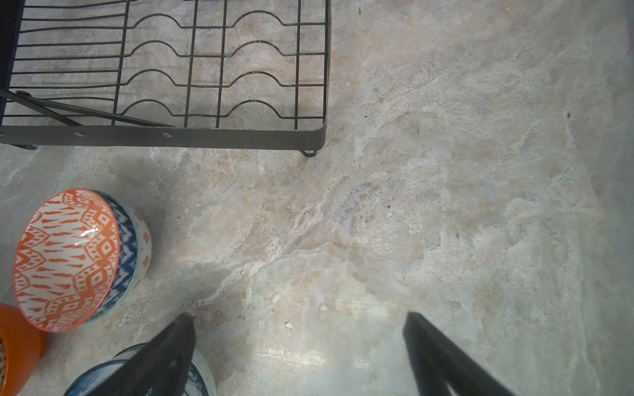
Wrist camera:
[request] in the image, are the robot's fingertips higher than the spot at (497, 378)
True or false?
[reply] true
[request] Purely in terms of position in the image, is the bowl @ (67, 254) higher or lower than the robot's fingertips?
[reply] higher
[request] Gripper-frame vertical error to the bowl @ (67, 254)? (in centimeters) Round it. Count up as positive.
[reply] -7
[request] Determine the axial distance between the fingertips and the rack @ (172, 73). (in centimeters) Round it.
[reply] 26
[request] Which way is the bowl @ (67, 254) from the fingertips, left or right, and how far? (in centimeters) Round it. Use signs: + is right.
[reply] -26
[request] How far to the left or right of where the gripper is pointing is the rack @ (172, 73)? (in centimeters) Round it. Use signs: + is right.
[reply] -17
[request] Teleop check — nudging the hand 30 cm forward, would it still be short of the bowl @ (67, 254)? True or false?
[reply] false
